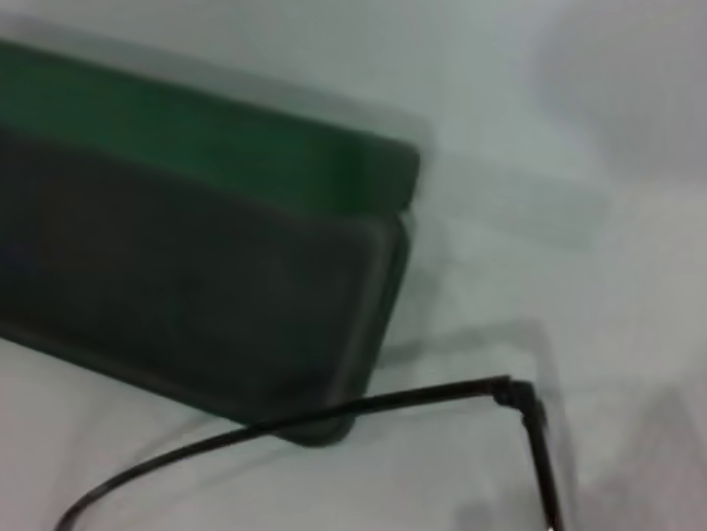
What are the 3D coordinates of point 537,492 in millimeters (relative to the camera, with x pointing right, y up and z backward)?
(48, -60, -242)

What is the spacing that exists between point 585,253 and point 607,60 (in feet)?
0.184

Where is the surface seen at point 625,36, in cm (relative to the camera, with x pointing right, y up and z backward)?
(7.7, 6.5, -25.8)

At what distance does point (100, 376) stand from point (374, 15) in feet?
0.450

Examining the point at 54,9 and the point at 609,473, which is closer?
the point at 609,473

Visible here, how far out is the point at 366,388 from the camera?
10.03 inches

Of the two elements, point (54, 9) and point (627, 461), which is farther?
point (54, 9)

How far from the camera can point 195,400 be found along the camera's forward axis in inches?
10.31

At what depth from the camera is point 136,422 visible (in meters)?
0.267

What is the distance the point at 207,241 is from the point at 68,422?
6.8cm

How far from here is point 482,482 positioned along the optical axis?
245mm

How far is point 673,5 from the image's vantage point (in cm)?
25.7

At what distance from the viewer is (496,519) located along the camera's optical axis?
242 millimetres

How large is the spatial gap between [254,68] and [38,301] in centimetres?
9.8

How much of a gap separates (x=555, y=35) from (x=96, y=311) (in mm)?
158

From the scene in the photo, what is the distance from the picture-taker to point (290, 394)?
25.7 cm

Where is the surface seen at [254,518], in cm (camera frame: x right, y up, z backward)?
(-2.8, -7.1, -25.5)

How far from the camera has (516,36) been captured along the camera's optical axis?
10.43 inches

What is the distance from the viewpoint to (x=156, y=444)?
264 mm
